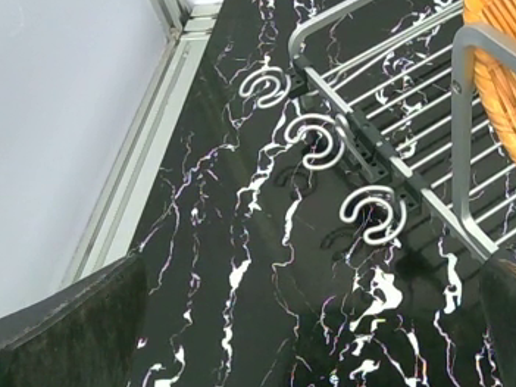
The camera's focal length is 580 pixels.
> Which direction of camera yaw, left or right, would bring the rack at pixel column 419, row 121 closer to the middle of the image?
Right.
> Scanning the photo from its right edge to its left, does the centre come before or after the rack at pixel column 419, row 121?
After.
